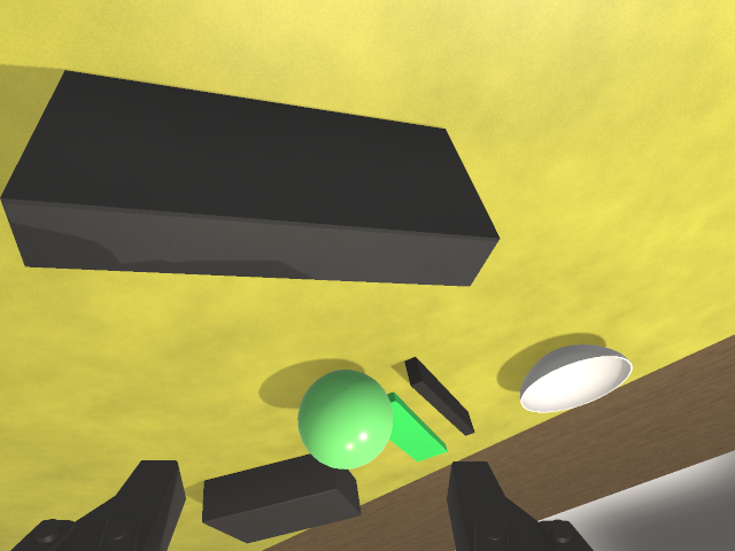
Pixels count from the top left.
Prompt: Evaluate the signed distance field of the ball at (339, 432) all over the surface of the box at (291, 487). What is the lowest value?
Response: 9.4 cm

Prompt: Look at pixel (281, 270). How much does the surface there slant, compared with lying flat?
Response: 0 deg

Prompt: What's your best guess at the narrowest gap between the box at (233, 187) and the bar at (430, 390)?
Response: 15.3 cm

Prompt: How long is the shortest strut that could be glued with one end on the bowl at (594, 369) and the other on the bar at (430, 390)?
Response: 4.7 cm

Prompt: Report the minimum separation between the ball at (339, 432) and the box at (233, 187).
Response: 13.9 cm

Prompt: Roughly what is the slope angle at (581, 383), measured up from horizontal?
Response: 45 deg

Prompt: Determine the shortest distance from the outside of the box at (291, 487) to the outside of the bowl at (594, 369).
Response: 16.6 cm

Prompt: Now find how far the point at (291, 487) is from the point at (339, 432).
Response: 16.4 cm

